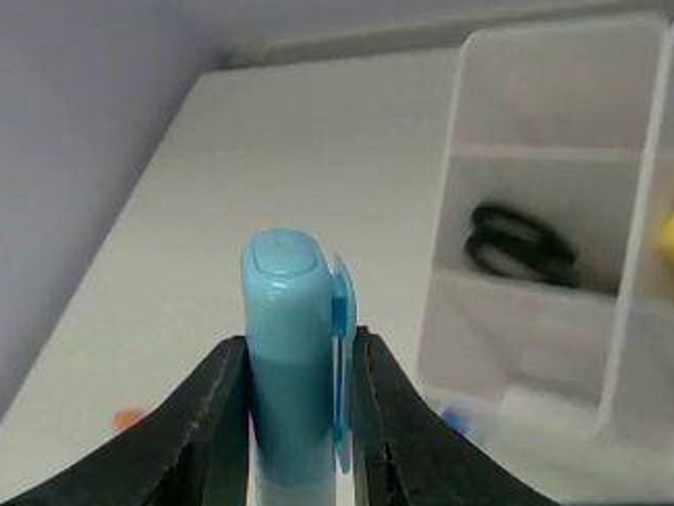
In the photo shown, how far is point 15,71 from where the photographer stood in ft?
2.31

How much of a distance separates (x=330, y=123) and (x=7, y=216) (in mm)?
304

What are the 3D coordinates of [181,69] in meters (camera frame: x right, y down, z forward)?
(-0.154, -0.182, 0.811)

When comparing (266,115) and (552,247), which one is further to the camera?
(266,115)

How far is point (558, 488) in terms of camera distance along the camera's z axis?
374 mm

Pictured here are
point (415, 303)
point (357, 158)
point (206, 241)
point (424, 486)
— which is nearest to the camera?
point (424, 486)

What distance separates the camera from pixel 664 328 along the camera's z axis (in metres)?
0.28

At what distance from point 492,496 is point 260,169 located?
1.950ft

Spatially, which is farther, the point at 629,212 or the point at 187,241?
the point at 187,241

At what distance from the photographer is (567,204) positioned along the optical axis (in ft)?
1.13

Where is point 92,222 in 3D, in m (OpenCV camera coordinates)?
(-0.230, -0.028, 0.770)

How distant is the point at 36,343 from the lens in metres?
0.75

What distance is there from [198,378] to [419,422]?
0.04 m

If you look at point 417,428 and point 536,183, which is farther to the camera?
point 536,183

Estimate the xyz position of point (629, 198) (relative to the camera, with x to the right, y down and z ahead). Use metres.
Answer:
(0.114, -0.021, 0.319)

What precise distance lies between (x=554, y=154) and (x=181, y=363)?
0.35 m

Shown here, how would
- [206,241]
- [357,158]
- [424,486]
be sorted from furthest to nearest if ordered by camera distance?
[206,241]
[357,158]
[424,486]

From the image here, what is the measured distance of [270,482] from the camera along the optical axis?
5.70 inches

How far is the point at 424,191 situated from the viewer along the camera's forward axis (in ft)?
1.74

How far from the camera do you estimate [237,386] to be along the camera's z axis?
0.411ft

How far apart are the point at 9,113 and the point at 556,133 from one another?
50.6cm

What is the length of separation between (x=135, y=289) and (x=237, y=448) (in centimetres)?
57.2

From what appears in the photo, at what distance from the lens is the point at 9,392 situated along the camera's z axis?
738mm
